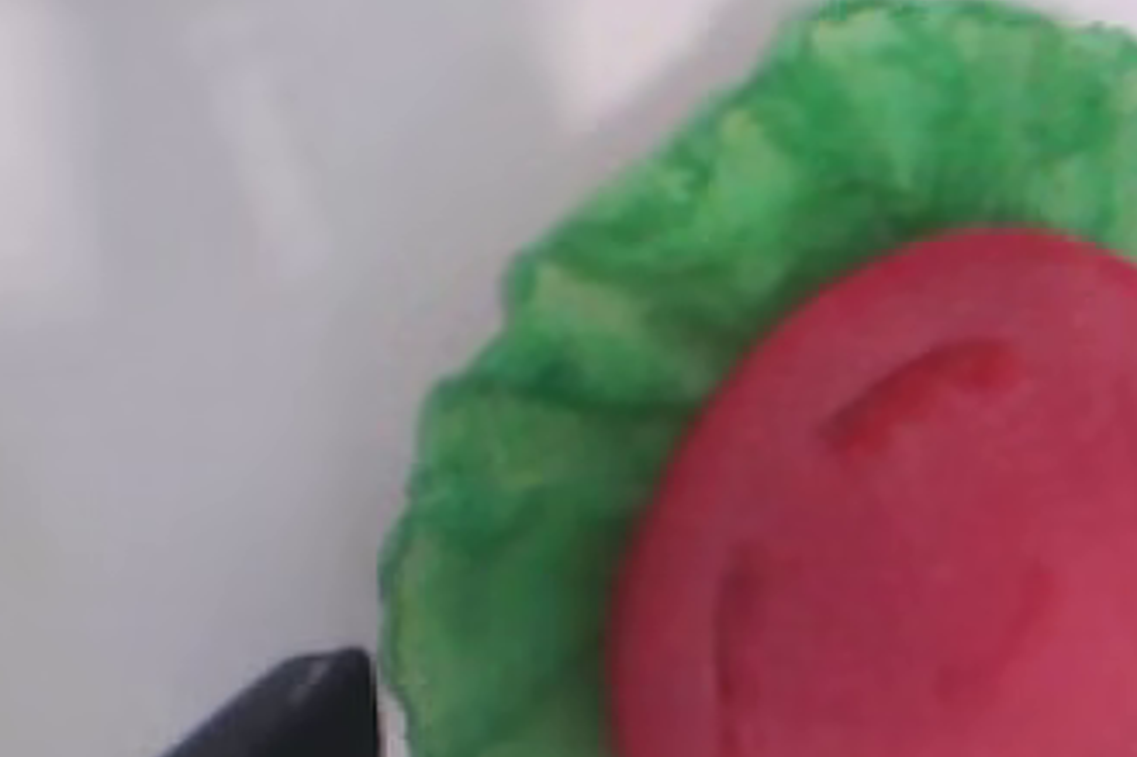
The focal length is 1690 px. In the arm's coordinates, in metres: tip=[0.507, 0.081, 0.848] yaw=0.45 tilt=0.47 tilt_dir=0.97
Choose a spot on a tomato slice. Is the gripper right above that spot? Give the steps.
Tomato slice: pixel (945, 623)
Spot straight below the gripper: (656, 572)
Error right in the picture ~ 0.028 m
Error up in the picture ~ -0.007 m
Picture right, in the arm's axes = (cos(yaw), sin(yaw)) = (cos(0.45), sin(0.45)) = (0.900, 0.435)
Picture up, in the arm's axes = (-sin(yaw), cos(yaw)) = (-0.435, 0.900)
Move = error right * picture right + error up * picture up = 0.028 * (0.900, 0.435) + (-0.007) * (-0.435, 0.900) = (0.028, 0.006) m
Goal = tip + move = (0.507, 0.081) + (0.028, 0.006) = (0.535, 0.087) m
Distance to move = sqrt(0.028**2 + 0.006**2) = 0.029 m
Lined up (within 0.02 m)? 0.029 >= 0.02, so no
